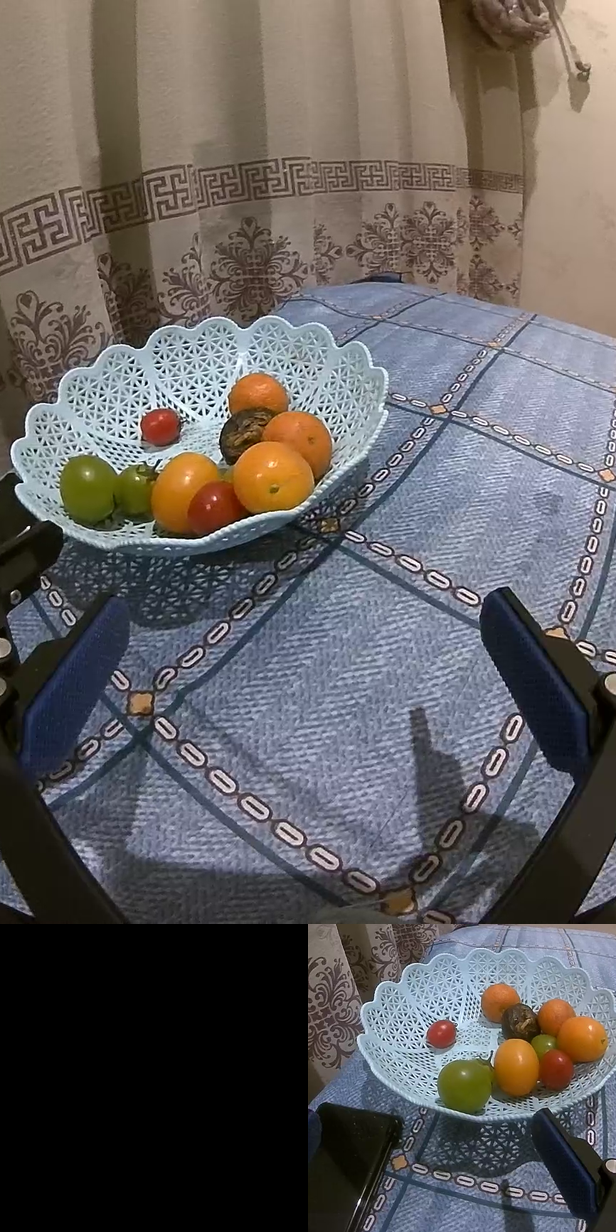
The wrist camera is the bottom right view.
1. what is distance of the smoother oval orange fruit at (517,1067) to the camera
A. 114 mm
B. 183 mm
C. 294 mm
B
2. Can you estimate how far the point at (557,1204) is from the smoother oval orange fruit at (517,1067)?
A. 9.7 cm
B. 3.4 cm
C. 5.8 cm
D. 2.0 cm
A
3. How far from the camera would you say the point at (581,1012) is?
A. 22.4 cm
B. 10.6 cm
A
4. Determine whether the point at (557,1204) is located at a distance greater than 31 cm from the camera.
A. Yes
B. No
B
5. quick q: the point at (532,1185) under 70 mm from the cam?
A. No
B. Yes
A
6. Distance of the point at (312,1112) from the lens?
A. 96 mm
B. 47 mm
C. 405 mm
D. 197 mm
A
